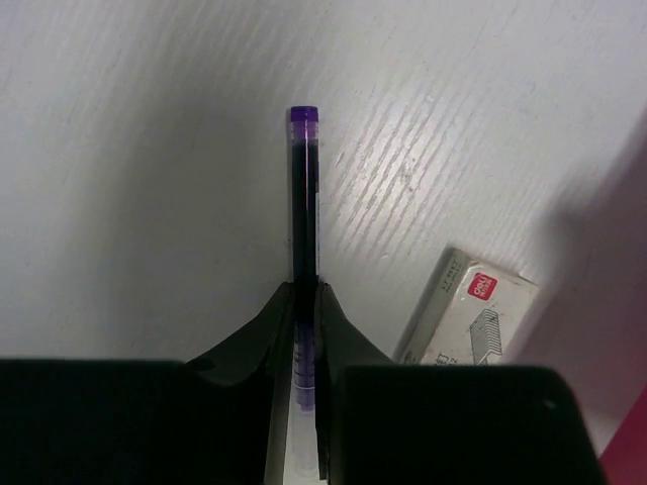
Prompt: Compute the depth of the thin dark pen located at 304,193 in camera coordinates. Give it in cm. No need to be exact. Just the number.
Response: 14

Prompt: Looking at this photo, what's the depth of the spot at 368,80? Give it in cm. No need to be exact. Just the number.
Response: 13

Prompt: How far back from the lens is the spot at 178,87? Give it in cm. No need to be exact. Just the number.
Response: 13

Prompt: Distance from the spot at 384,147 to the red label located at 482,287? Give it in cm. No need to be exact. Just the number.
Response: 6

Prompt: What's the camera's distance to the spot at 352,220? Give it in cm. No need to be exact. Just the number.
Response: 15

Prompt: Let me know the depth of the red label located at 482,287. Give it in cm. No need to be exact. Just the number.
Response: 14

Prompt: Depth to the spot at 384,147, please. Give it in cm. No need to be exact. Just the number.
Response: 14

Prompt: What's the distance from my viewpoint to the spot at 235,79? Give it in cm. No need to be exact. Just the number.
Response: 13

